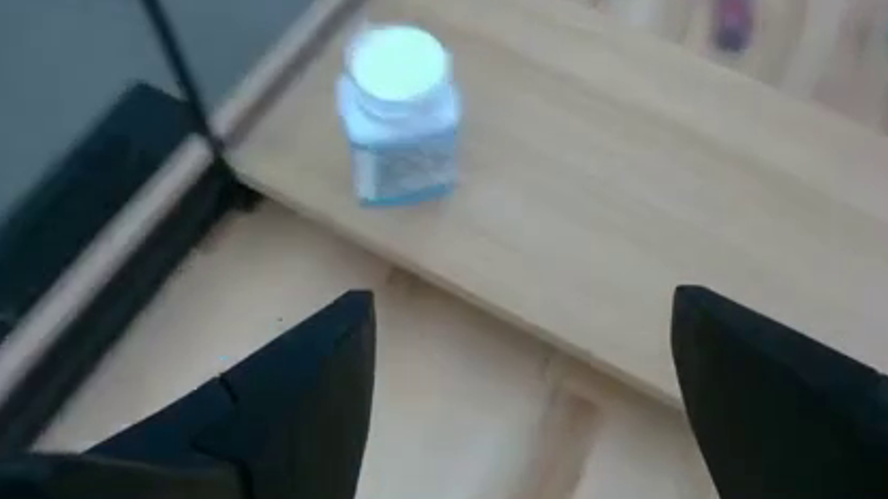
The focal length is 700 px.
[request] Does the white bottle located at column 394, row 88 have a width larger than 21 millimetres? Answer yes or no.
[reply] Yes
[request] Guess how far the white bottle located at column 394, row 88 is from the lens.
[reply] About 268 millimetres
